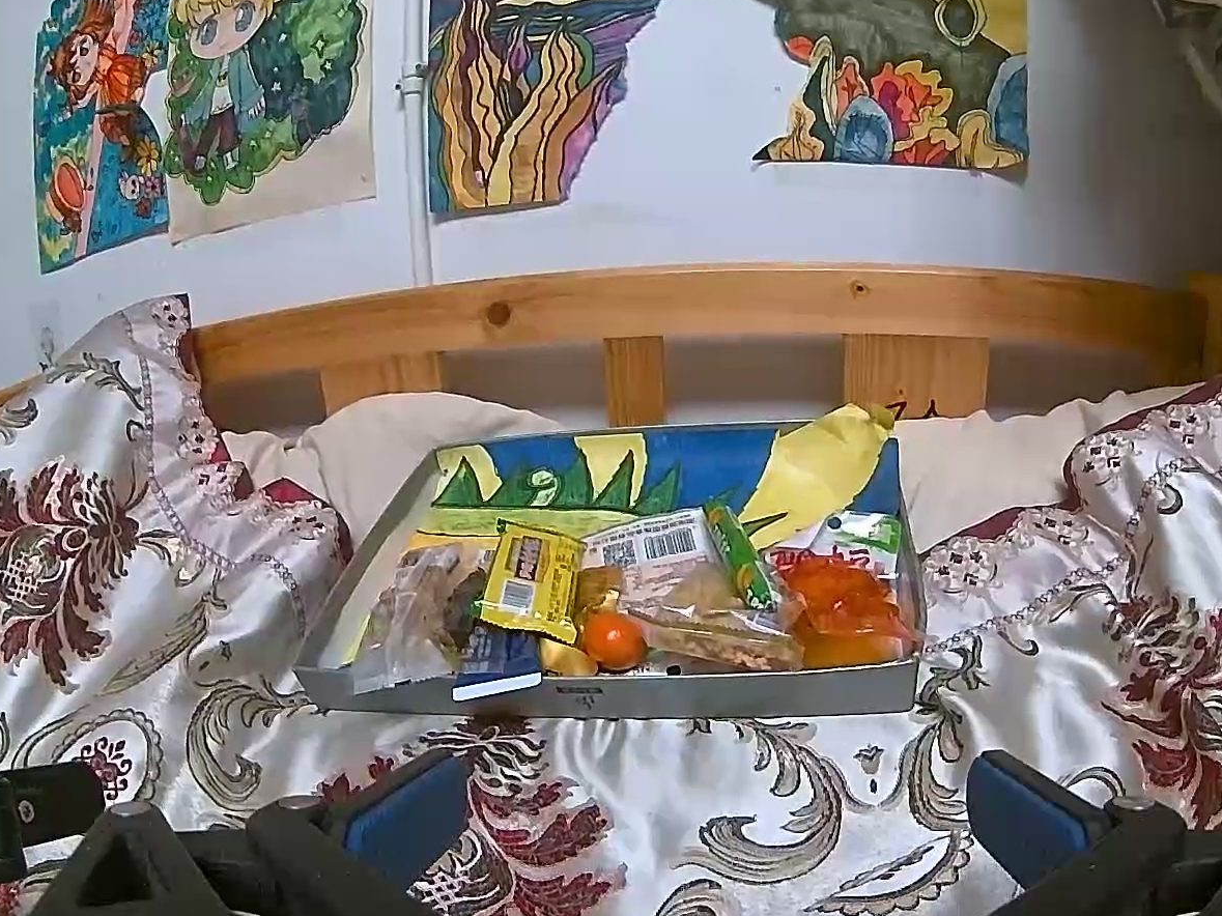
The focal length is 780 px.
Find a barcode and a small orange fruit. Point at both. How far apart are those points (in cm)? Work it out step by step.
Barcode: at (662, 546), depth ≈ 49.7 cm
Small orange fruit: at (613, 639), depth ≈ 40.0 cm
Difference across the image ≈ 5.5 cm
Depth difference = 49.7 - 40.0 = 9.7 cm
Straight-line distance = sqrt(difference across the image^2 + depth difference^2) = sqrt(5.5^2 + 9.7^2) = 11.2 cm
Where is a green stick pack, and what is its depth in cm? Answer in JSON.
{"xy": [740, 553], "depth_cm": 42.8}
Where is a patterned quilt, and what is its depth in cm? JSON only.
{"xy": [1175, 686], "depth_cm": 30.6}
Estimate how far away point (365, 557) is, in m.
0.500
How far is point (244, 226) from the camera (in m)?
0.612
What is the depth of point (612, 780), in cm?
35.7
